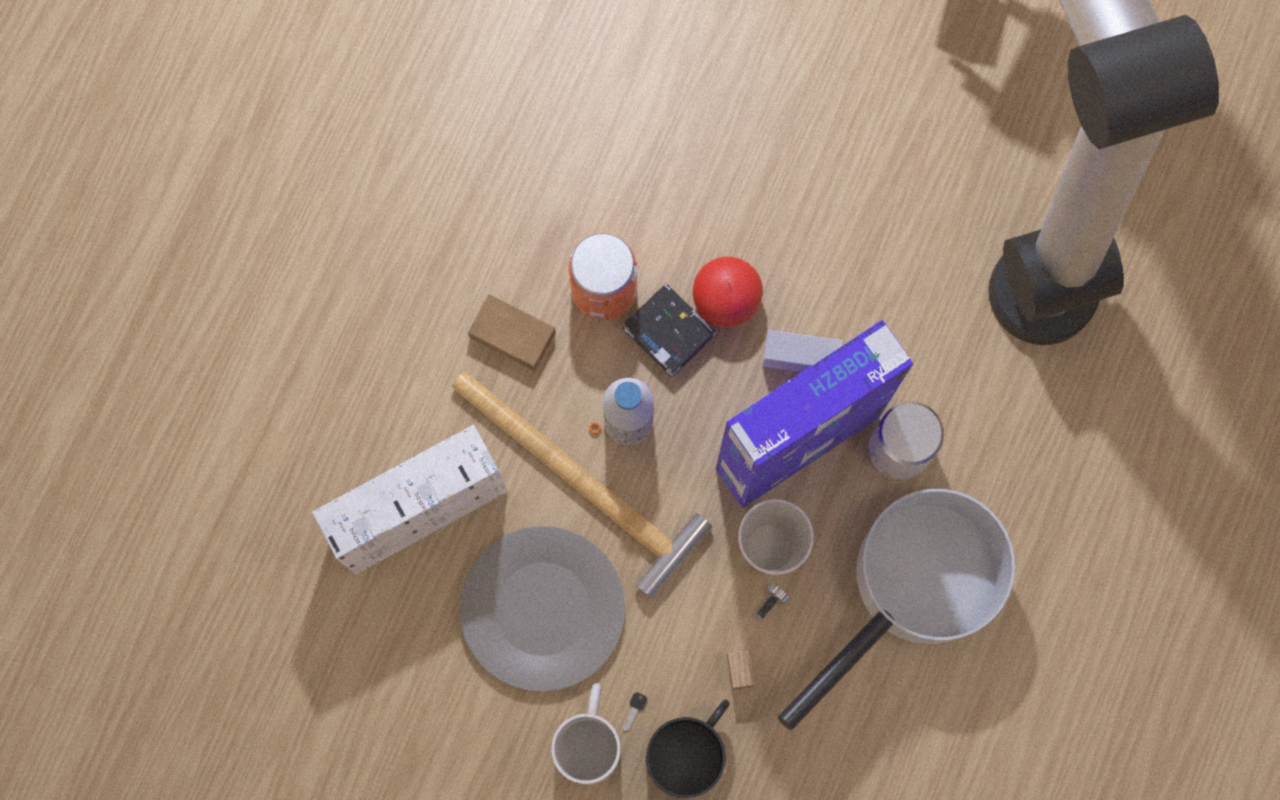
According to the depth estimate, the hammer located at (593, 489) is 8 ft from the camera.
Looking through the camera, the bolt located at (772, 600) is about 8 ft away.
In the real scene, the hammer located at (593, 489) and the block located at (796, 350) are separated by 1 ft, point to point.
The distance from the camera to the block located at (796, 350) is 8 ft.
